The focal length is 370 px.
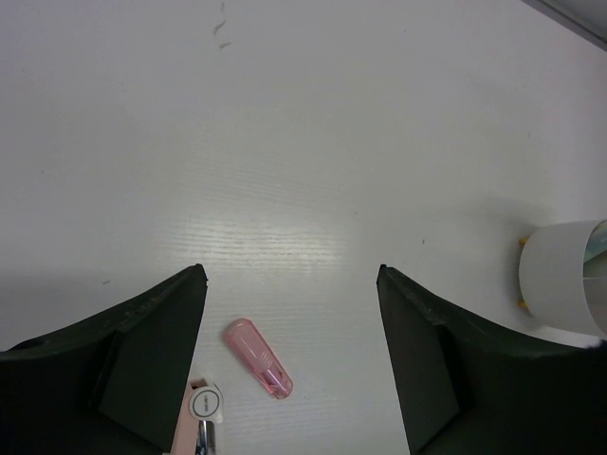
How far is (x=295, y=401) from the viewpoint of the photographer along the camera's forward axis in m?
0.35

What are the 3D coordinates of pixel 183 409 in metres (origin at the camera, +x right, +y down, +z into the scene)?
(-0.096, 0.141, 0.288)

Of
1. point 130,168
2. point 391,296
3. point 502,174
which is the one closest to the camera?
point 391,296

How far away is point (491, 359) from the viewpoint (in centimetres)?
6.0

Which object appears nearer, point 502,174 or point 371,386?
point 371,386

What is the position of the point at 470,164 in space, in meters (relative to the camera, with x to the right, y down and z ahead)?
(0.217, -0.084, 0.491)

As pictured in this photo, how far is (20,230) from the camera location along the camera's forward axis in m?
0.27

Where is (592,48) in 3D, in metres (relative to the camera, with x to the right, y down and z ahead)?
(0.517, -0.325, 0.668)

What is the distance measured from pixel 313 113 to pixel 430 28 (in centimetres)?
22.6

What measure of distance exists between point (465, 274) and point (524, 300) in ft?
0.35

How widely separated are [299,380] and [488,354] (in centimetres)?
32.1

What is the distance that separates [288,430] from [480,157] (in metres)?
0.41

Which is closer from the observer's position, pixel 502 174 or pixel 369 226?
pixel 369 226

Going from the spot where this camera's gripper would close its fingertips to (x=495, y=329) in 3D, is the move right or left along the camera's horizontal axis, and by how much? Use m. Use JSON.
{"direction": "right", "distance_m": 0.049}

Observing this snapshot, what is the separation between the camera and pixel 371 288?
402mm

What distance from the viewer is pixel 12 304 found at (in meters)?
0.26

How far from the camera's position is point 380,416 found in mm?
395

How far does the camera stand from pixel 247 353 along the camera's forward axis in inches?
12.93

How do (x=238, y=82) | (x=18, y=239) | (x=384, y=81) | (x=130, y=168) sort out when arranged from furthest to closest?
(x=384, y=81) → (x=238, y=82) → (x=130, y=168) → (x=18, y=239)

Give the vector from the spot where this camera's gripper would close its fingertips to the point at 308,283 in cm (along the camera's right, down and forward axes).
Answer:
(0.8, 3.7, 21.8)

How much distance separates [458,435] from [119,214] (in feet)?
0.95

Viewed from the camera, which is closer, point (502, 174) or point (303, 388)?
point (303, 388)

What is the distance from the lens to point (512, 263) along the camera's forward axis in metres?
0.52

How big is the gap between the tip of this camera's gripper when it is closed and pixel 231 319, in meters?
0.20

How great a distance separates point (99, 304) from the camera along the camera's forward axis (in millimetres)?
284

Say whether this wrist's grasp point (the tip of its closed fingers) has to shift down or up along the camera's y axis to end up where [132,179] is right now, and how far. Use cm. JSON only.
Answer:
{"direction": "up", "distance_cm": 5.8}

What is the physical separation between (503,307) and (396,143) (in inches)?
10.64
